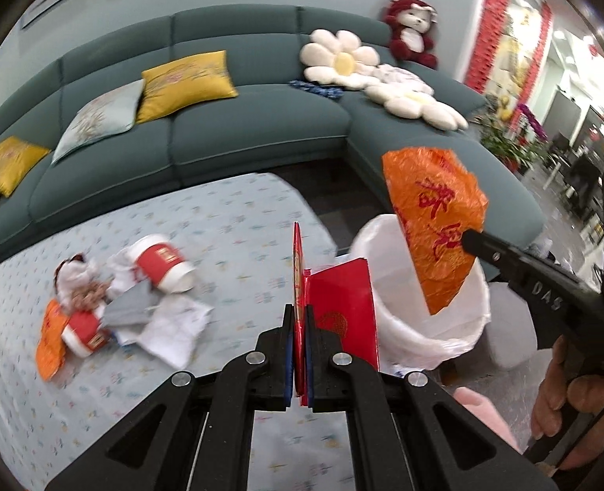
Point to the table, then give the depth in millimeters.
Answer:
(228, 224), 392 millimeters

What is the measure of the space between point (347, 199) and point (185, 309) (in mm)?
980

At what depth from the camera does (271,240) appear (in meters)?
0.378

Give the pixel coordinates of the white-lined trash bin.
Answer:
(428, 327)

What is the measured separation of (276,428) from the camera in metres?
0.215

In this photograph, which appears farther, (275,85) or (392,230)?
(275,85)

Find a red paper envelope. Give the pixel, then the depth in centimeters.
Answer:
(344,307), 12.3 centimeters

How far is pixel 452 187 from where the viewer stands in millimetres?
166

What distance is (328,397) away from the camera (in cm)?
6.4

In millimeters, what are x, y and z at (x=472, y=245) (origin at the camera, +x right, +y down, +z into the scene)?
(129, 0, 151)

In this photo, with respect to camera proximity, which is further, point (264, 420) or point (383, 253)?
point (383, 253)

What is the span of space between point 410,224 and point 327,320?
0.388 feet

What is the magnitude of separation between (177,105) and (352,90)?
0.851 m

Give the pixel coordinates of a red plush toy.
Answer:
(410, 27)

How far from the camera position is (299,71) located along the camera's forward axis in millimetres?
1088

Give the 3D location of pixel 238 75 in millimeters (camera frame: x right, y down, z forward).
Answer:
(-322, -870, 988)

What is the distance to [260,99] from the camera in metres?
0.834

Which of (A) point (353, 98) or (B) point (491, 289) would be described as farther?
(A) point (353, 98)

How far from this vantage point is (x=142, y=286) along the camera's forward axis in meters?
0.253

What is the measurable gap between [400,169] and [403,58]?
1741 millimetres

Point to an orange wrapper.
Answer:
[49, 342]

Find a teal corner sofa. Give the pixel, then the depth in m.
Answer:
[251,125], 0.766 m

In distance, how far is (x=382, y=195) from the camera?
2.768ft
